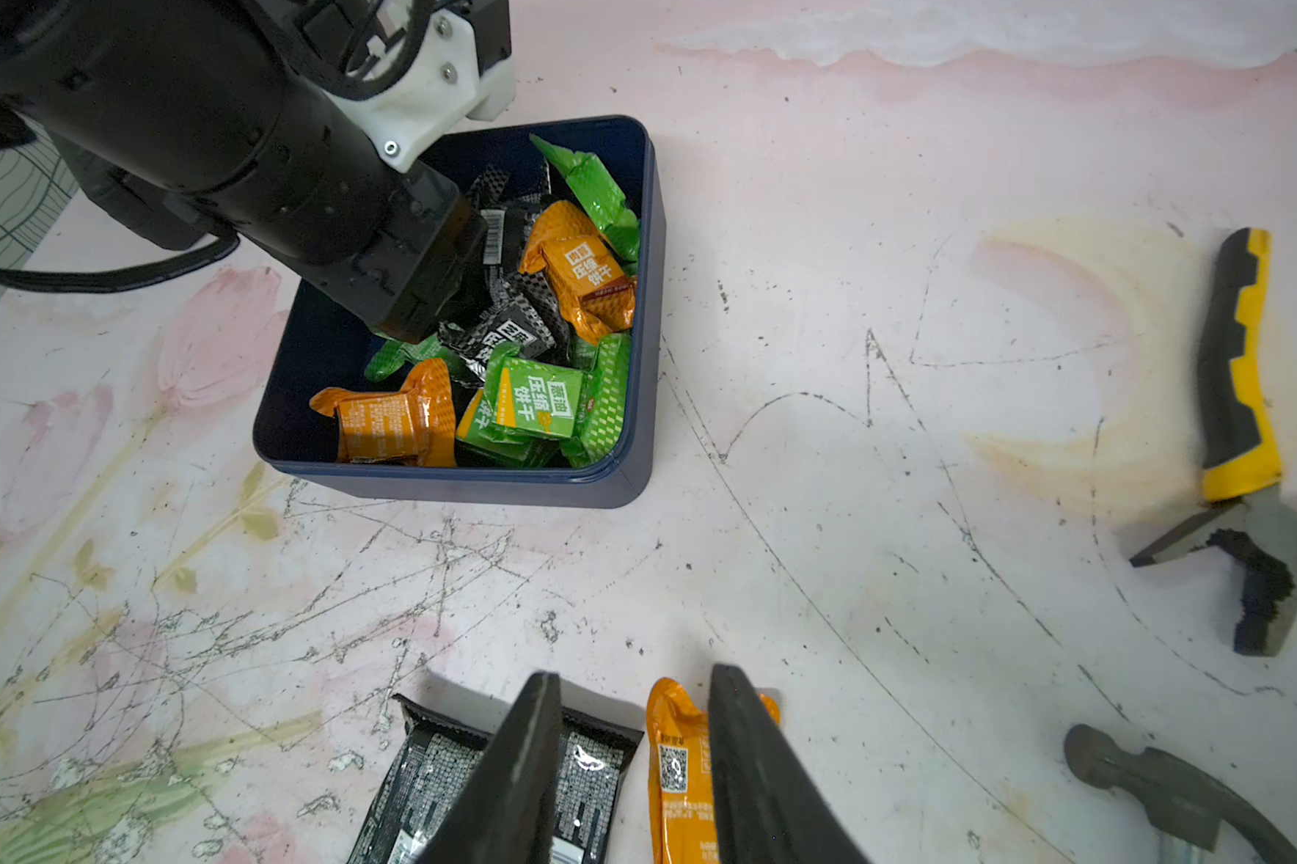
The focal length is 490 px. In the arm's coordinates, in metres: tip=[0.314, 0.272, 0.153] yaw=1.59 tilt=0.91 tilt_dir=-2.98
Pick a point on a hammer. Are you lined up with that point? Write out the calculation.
Hammer: at (1166, 785)
Where the gripper would land if lowered vertically: (679, 681)
Gap right in the picture ≈ 0.163 m
Gap up in the picture ≈ -0.026 m
Picture right, in the arm's axes = (cos(yaw), sin(yaw)) = (cos(1.59), sin(1.59)) = (-0.019, 1.000)
Picture up, in the arm's axes = (-sin(yaw), cos(yaw)) = (-1.000, -0.019)
Move = gap right × picture right + gap up × picture up = 0.163 × (-0.019, 1.000) + (-0.026) × (-1.000, -0.019) = (0.023, 0.163) m
New position = tip + move = (0.314, 0.272) + (0.023, 0.163) = (0.337, 0.435) m
Distance to move = √(0.023² + 0.163²) = 0.165 m
Lined up (within 0.02 m)? 0.165 ≥ 0.02, so no
